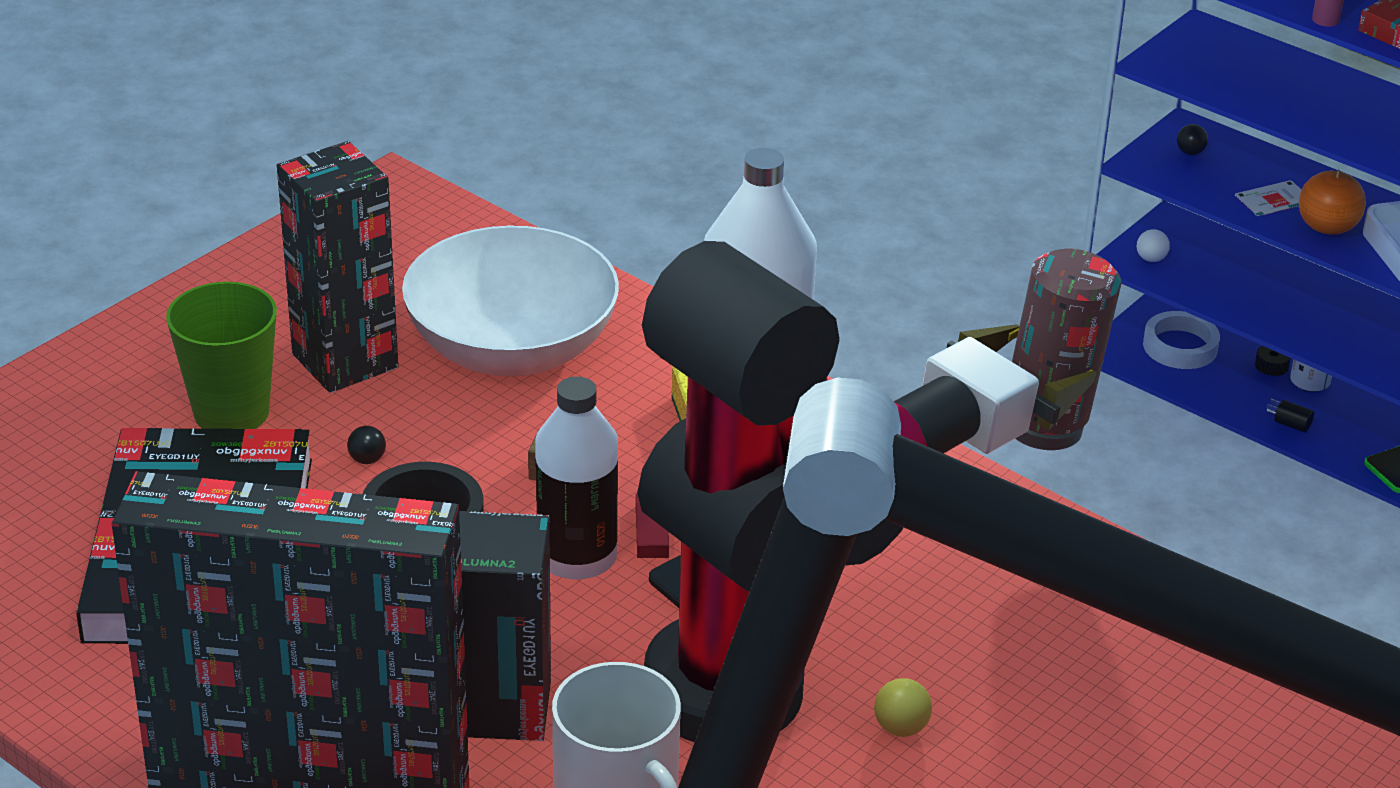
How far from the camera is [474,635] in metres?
1.926

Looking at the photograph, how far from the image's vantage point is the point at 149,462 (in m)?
2.184

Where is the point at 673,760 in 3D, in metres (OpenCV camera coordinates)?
(-0.018, 0.253, 1.867)

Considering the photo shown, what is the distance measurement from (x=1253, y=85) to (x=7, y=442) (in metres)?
1.719

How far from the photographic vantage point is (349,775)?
1867mm

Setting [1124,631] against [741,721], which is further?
[1124,631]

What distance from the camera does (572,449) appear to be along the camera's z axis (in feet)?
6.760

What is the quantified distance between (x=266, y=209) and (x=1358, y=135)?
60.92 inches

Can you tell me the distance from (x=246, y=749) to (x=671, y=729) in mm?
294

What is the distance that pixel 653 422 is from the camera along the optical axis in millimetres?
2294

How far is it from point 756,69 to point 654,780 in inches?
98.24

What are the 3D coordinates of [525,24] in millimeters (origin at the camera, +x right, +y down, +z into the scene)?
(-279, -590, 4320)

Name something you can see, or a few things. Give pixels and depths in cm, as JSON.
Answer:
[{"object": "ball", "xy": [903, 707], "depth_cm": 197.4}, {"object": "jar", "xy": [1066, 334], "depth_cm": 207.3}]

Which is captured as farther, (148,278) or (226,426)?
(148,278)

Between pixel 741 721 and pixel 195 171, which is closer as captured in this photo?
pixel 741 721

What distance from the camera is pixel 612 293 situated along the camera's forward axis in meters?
2.351

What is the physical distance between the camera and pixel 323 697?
1.825m

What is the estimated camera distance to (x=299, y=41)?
13.974 ft
